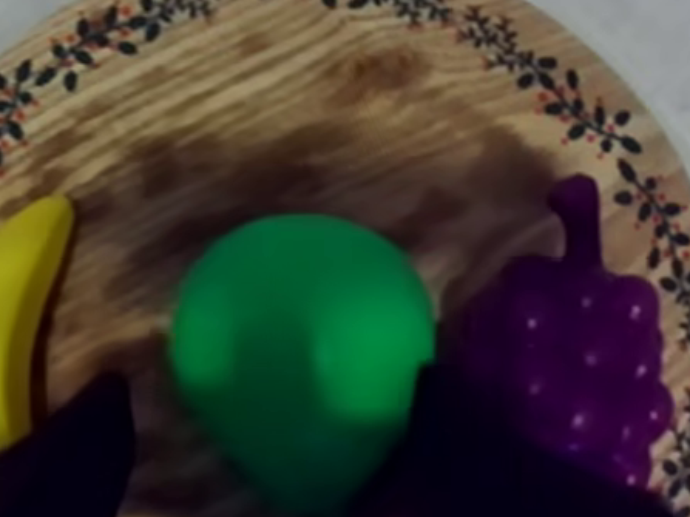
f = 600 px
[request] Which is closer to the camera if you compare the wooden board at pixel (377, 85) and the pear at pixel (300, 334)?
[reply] pear
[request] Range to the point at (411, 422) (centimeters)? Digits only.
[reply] 13.3
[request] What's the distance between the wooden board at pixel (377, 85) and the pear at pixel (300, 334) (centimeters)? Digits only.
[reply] 9.9
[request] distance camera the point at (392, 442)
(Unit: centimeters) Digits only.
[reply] 13.3
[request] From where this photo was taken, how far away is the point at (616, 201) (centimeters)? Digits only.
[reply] 18.6
